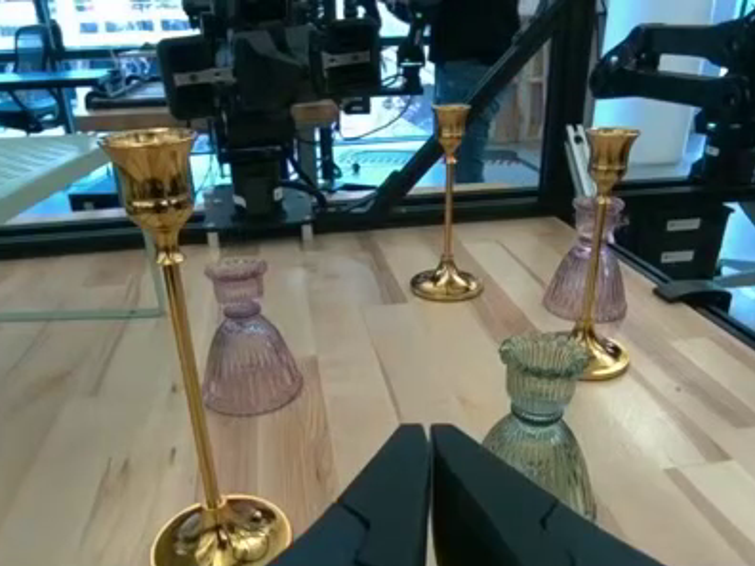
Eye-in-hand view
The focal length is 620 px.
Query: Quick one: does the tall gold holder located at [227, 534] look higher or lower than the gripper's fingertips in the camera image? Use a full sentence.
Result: In the camera image, the tall gold holder located at [227, 534] appears lower than the gripper's fingertips.
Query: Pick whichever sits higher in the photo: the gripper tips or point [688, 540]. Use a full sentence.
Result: In the photo, the gripper tips appear higher than point [688, 540].
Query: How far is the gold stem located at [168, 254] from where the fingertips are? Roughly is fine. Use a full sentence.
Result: From the fingertips, the distance to the gold stem located at [168, 254] comes to 16 centimeters.
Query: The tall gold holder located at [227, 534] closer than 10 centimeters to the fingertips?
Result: no
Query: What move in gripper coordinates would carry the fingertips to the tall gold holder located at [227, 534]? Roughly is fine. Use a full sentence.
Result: Measured from the fingertips in the end effector's frame, the tall gold holder located at [227, 534] lies 8 centimeters left, 12 centimeters down and 14 centimeters forward.
